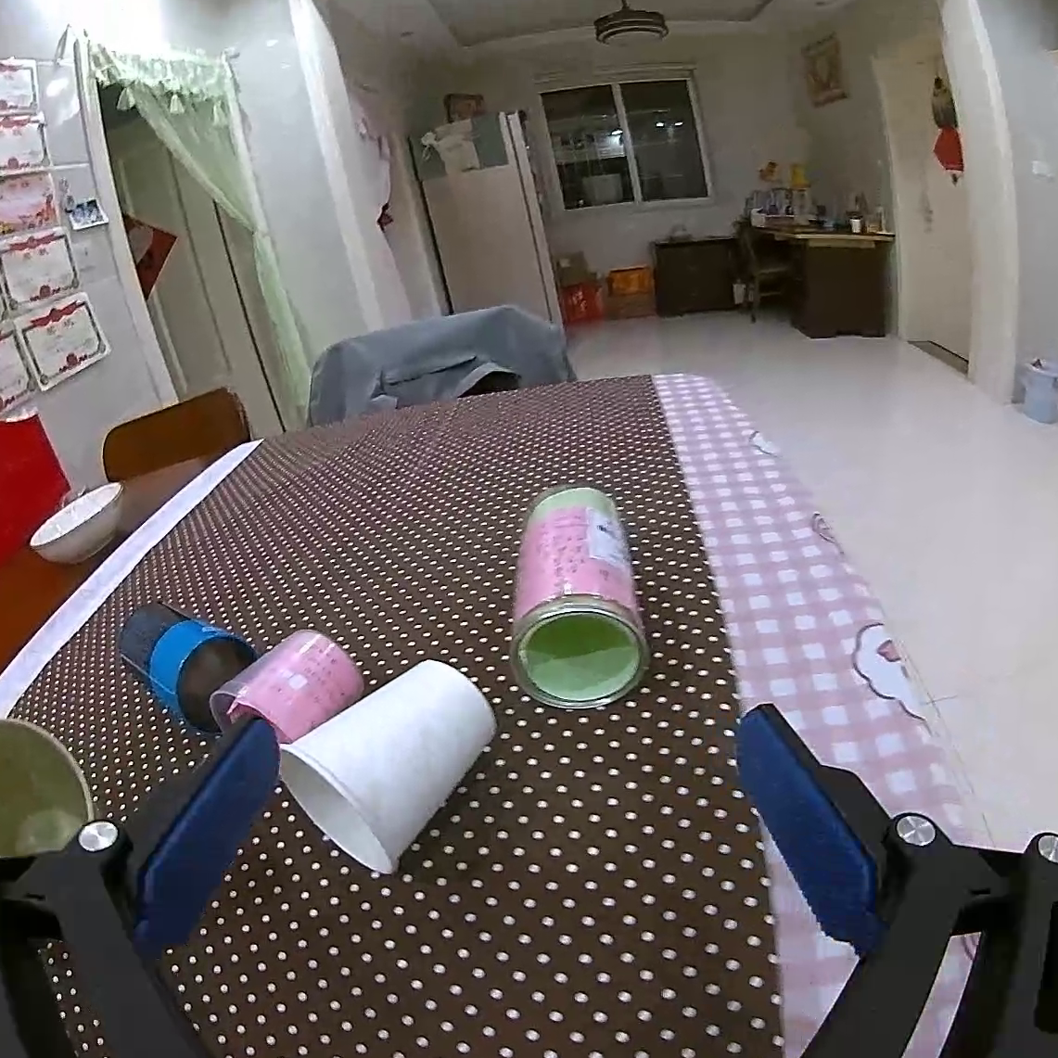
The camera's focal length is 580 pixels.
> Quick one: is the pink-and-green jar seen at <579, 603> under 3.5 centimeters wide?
No
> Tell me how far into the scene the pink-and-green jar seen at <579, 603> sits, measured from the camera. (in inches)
Around 10.6 inches
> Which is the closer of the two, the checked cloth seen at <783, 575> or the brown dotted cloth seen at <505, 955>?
The brown dotted cloth
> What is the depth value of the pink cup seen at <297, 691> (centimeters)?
Around 27.4 centimeters
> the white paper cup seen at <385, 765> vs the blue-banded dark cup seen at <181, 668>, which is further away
The blue-banded dark cup
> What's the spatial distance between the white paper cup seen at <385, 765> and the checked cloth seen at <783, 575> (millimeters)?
Around 275 millimeters
